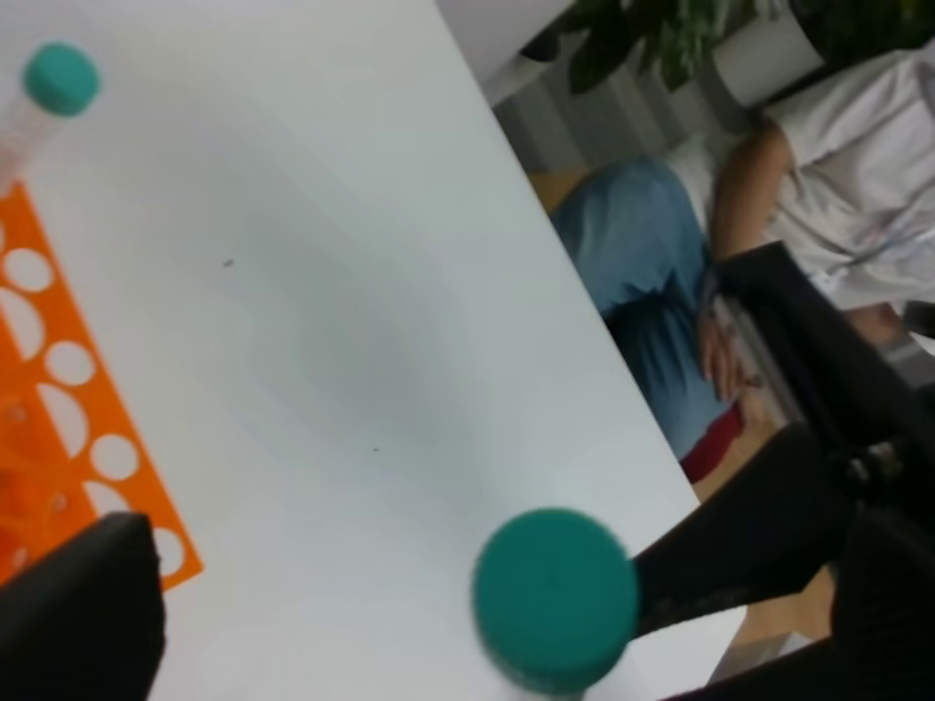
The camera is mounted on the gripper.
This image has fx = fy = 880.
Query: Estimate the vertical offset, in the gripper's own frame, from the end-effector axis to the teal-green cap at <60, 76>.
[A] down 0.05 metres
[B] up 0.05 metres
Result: [B] up 0.05 metres
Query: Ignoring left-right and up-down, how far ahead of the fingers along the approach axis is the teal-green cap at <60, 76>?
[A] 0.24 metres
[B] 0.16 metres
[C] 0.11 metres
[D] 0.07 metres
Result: [B] 0.16 metres
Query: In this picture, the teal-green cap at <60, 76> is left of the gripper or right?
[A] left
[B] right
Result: [A] left
